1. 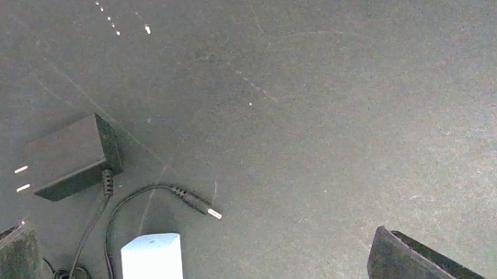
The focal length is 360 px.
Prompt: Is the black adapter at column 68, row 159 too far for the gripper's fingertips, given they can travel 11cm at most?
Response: yep

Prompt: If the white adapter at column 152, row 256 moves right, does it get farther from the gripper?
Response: nope

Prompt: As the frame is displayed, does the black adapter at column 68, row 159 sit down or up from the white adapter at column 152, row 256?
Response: up

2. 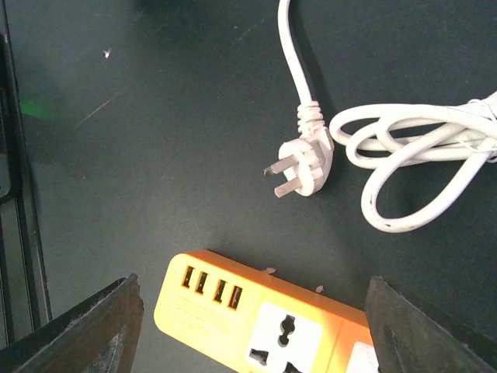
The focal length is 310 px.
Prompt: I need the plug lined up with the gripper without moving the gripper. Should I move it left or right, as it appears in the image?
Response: left

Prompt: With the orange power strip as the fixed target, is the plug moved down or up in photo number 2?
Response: down

